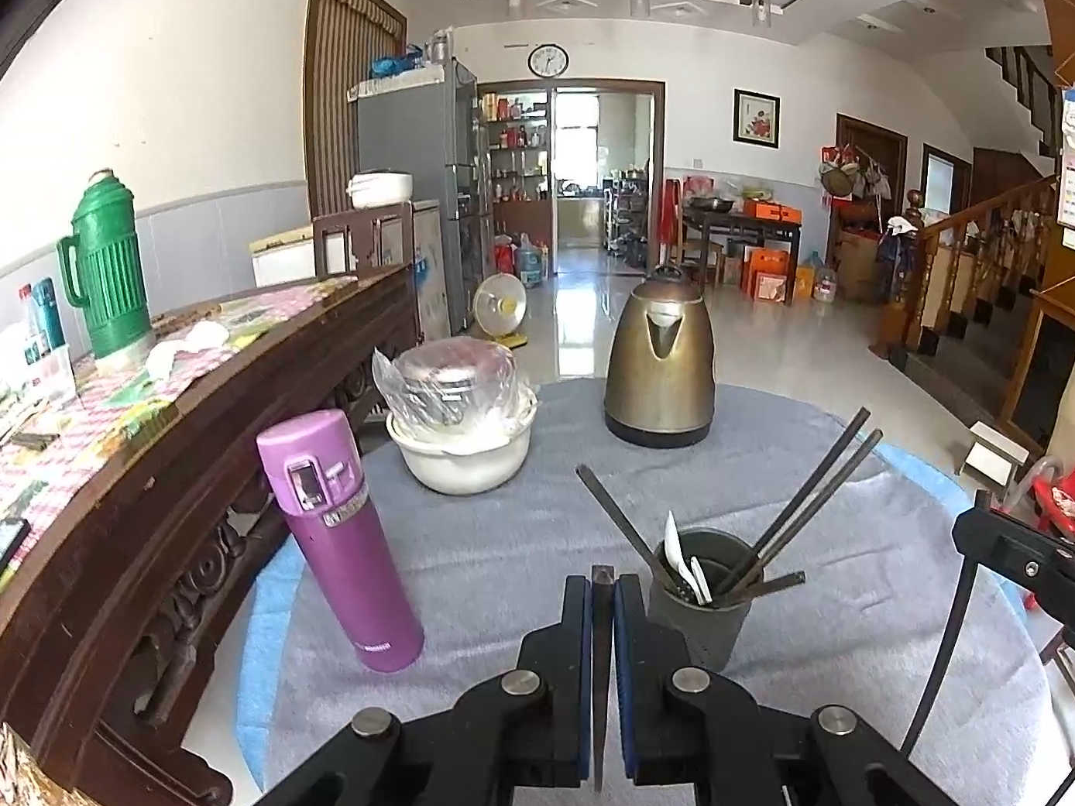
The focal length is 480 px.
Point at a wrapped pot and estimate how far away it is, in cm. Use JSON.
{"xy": [462, 430], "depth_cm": 48.8}
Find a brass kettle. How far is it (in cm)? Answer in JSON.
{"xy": [661, 365], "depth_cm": 57.9}
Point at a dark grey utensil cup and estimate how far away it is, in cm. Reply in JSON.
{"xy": [699, 617], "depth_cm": 29.7}
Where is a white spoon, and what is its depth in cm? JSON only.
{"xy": [676, 558], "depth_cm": 32.5}
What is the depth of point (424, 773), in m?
0.062
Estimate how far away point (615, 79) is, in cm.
329.4
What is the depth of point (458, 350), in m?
0.510
